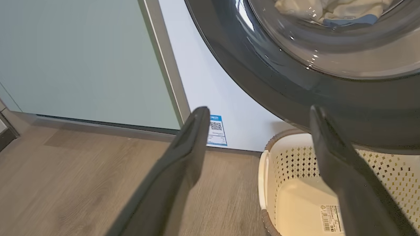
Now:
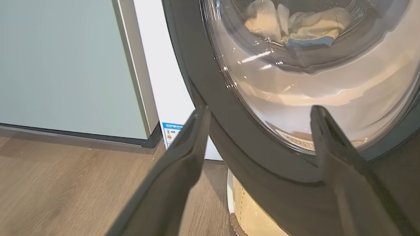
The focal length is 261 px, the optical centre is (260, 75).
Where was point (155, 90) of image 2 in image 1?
[184, 81]
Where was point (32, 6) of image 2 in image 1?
[61, 1]
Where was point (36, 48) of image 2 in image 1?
[70, 43]
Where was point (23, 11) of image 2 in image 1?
[54, 7]
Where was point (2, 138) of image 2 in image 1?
[52, 129]
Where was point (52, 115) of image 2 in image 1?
[92, 107]
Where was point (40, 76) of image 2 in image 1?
[77, 70]
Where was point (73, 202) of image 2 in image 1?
[114, 190]
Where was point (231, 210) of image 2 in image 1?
[262, 205]
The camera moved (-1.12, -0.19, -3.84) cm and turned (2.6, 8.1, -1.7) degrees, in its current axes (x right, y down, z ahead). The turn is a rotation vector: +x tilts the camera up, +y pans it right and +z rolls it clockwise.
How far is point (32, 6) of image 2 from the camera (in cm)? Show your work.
In image 1: (61, 1)
Lens distortion: too large to triangulate
Estimated depth: about 46.5 cm
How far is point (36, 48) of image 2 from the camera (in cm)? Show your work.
In image 1: (70, 43)
Lens distortion: too large to triangulate
Estimated depth: about 52.0 cm
